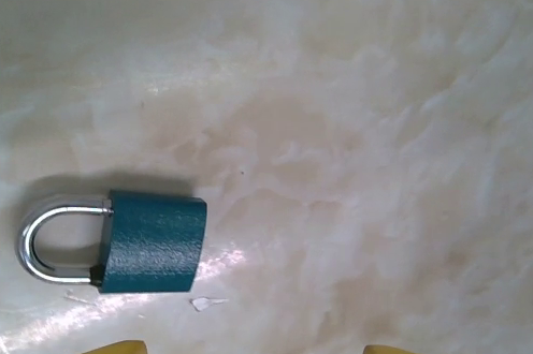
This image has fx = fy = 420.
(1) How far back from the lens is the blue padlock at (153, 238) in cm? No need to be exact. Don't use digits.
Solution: Fifteen centimetres
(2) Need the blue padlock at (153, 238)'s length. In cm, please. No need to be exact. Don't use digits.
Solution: Six centimetres
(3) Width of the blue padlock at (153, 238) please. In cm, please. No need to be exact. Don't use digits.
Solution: Four centimetres
